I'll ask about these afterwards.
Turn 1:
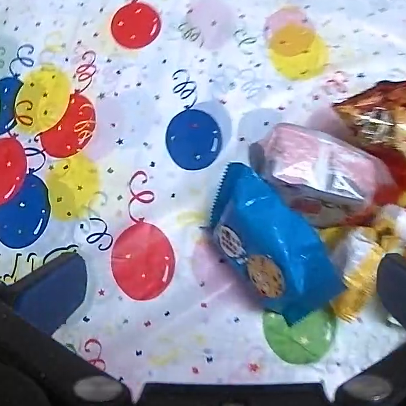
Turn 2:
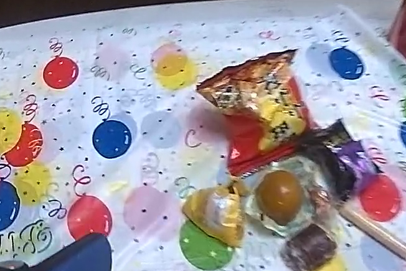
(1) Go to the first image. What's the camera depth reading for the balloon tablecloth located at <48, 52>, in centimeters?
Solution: 33 cm
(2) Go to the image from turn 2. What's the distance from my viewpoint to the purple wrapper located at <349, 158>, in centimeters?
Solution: 41 cm
